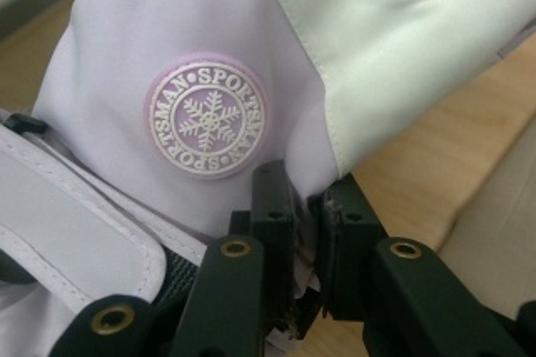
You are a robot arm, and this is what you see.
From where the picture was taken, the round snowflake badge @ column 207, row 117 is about 8.9 centimeters away.
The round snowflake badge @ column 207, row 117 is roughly 2.8 centimeters across.
